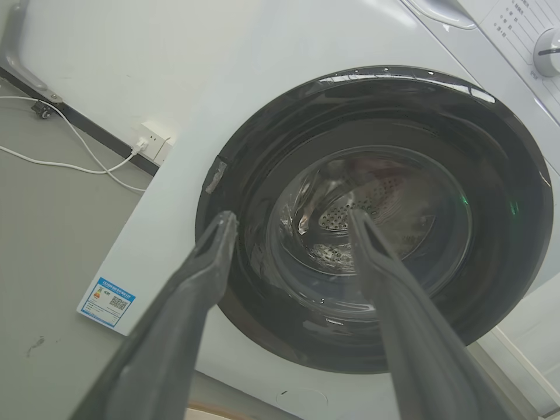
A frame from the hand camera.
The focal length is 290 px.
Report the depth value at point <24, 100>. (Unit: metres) 1.022
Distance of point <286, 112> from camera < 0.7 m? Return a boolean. true
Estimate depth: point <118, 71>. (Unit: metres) 0.990
